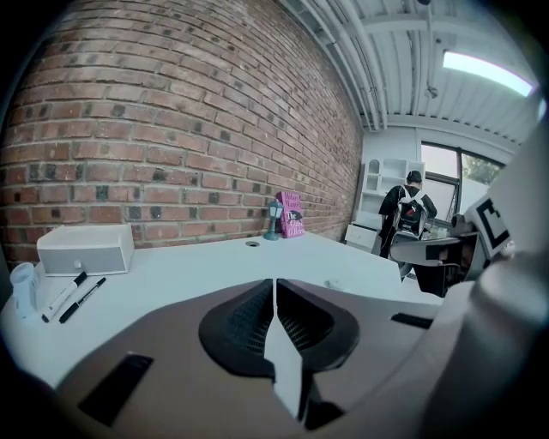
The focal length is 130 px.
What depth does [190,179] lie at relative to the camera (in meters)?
0.370

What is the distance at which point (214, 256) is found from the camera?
36.7cm

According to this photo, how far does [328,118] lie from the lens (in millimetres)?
920

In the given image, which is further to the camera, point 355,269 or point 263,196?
point 263,196

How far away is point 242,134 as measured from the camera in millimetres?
455

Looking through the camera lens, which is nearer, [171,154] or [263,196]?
[171,154]

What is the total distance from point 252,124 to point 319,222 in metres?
0.972

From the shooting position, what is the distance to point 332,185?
3.997ft

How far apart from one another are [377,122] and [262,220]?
2.666 metres

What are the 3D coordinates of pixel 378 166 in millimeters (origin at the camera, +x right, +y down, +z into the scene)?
(1887, -919, 1857)

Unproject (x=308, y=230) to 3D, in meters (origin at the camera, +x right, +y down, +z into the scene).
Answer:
(0.286, 0.102, 1.037)

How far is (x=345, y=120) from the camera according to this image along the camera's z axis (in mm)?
1216

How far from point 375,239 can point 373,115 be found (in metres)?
1.939

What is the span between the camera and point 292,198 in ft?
2.342

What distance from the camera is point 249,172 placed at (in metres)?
0.526

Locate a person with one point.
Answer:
(410, 214)

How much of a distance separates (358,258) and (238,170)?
63.4 centimetres

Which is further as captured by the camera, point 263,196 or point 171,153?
point 263,196
